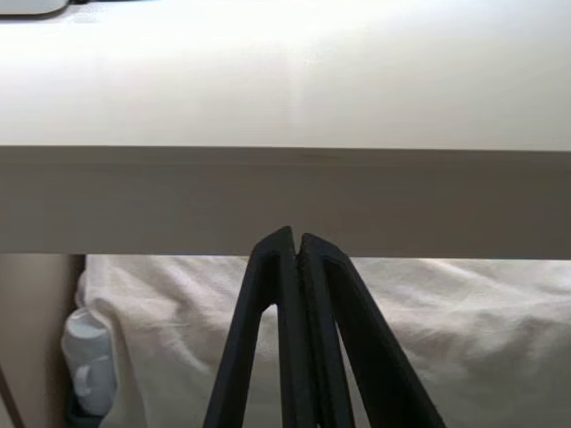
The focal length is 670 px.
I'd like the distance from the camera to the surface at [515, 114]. Approximately 19.6 inches
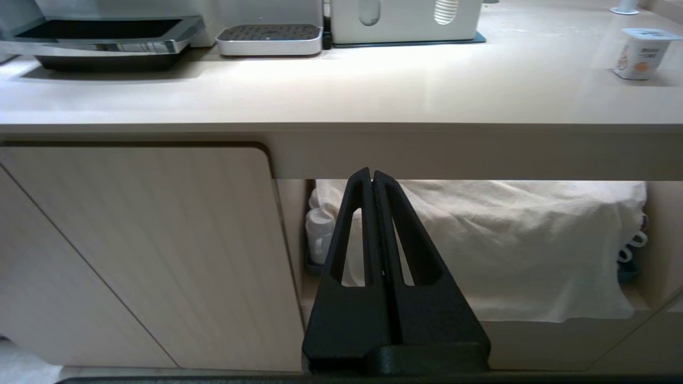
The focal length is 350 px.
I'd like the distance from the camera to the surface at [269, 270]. Approximately 26.9 inches
